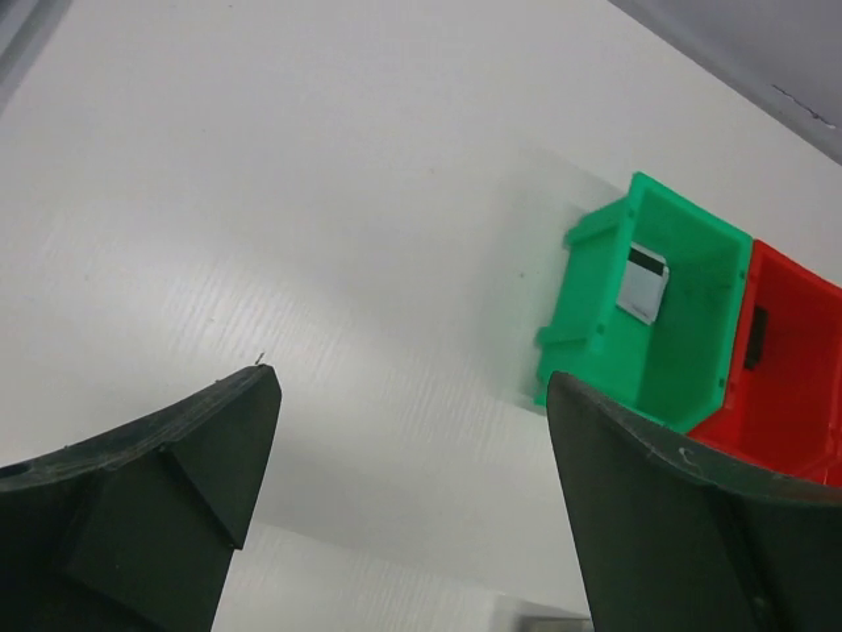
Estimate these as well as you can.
Question: Which way to the red plastic bin at (776, 421) from the tool tip, left or right?
Answer: Right.

Question: How big is the sideways gap from the hand to the green plastic bin at (665, 368), and which way?
Answer: Right: 19.8 centimeters.

Question: How far is the red plastic bin at (776, 421) in front of your fingers, counting only the direction they point?
Answer: Roughly 13.3 centimeters.

Question: Looking down the gripper's axis, how far ahead of the tips is the green plastic bin at (665, 368)?
Answer: Roughly 15.6 centimeters.

